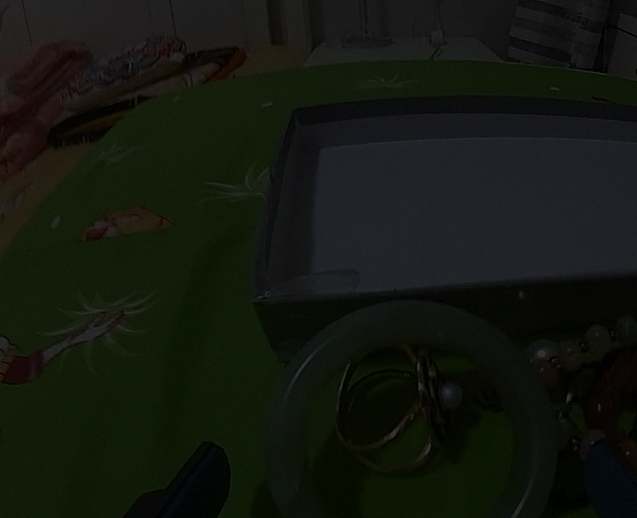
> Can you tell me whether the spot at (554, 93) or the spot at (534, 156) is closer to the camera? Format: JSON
{"answer": "spot at (534, 156)"}
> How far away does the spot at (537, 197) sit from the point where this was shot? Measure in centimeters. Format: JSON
{"answer_cm": 20.7}
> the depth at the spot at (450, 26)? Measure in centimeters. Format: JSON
{"answer_cm": 121.5}
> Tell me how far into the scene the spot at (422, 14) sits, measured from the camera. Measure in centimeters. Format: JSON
{"answer_cm": 120.4}
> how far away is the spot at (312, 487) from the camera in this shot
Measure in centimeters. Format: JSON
{"answer_cm": 9.8}
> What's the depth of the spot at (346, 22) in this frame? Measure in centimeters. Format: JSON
{"answer_cm": 124.5}
